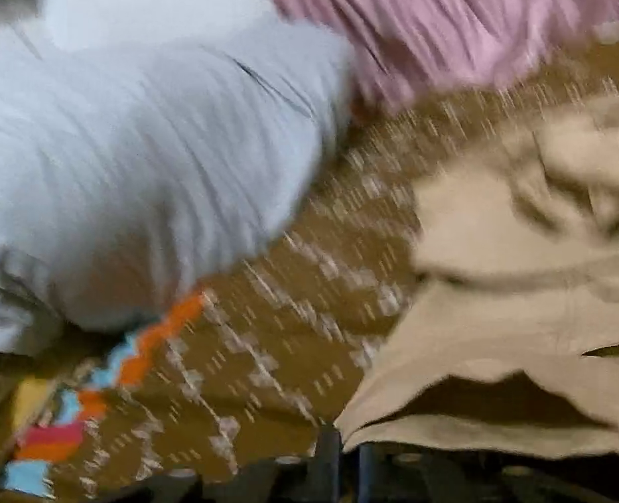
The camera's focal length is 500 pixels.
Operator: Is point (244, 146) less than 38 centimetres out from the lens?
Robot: No
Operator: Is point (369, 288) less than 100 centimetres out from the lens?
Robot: Yes
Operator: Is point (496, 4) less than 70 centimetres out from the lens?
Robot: No
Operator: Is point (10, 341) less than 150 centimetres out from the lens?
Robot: Yes
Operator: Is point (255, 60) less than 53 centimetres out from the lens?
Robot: No
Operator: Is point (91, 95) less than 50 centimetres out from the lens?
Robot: No
